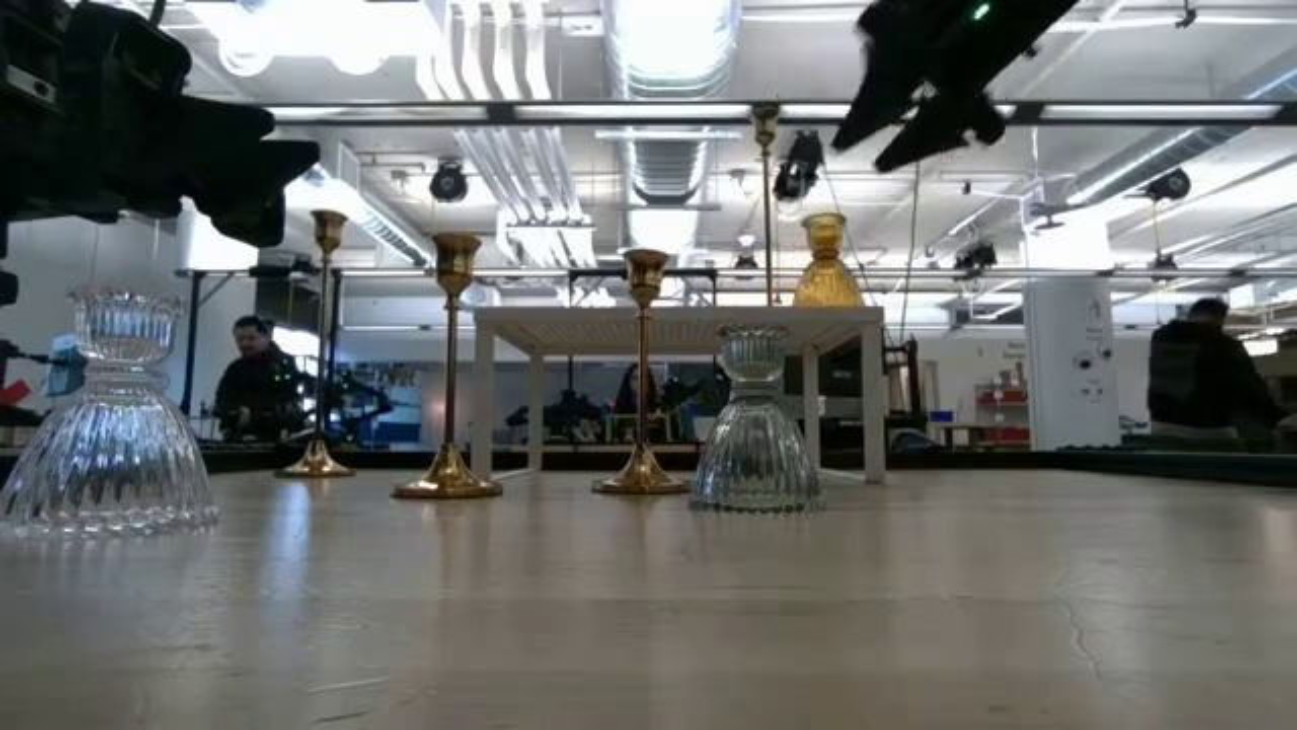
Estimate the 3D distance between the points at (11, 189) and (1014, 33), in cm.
63.6
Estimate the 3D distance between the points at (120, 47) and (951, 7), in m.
0.543
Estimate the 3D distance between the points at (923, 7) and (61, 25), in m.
0.580
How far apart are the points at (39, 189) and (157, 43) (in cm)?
10.6
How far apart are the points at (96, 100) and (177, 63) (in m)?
0.099
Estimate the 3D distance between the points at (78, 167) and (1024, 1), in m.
0.605
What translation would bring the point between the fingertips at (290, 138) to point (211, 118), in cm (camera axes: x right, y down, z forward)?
-2.7, -0.1, -2.7
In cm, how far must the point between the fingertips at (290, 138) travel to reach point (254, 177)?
4.8
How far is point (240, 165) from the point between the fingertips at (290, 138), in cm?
5.7
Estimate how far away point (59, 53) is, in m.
0.320
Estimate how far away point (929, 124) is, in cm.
56.4
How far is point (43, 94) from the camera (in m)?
0.312
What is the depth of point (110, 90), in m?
0.332
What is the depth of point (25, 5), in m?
0.386
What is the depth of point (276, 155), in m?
0.395
